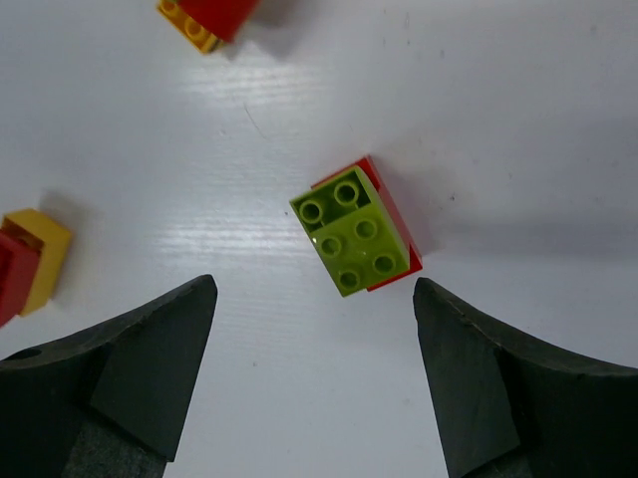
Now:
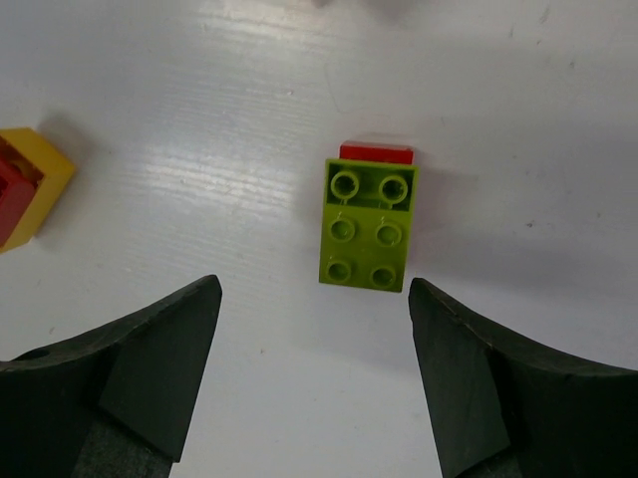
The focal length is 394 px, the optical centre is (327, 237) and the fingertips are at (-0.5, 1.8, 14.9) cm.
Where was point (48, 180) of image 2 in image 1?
[49, 247]
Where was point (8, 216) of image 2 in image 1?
[22, 281]
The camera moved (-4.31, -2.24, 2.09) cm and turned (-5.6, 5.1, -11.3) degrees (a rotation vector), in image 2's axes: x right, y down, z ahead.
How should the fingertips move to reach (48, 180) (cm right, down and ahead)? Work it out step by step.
Same point in image 1: (49, 247)
Lens distortion: small
With the camera's turn undone = (49, 247) rotated by (5.6, -5.1, 11.3) degrees = (-2, 145)
Disparity in x = -2 - 48 = -50 px
Pixels from centre = -2 - 327 = -329 px
Depth = (focal length × move right - pixels from centre × move ahead) / disparity = (394 × (-4.31) - (-329) × 2.09) / (-50) = (-1698.14 - (-687.61)) / (-50) = -1010.53 / (-50) = 20.2 cm
Right of the camera ≈ -14.5 cm
Down from the camera ≈ -2.9 cm
From the fingertips = (right, down, depth) - fingertips = (-14.5, -2.9, 20.2) - (-0.5, 1.8, 14.9) = (-14.0, -4.7, 5.3) cm
Would closing now pinch that exact spot? no
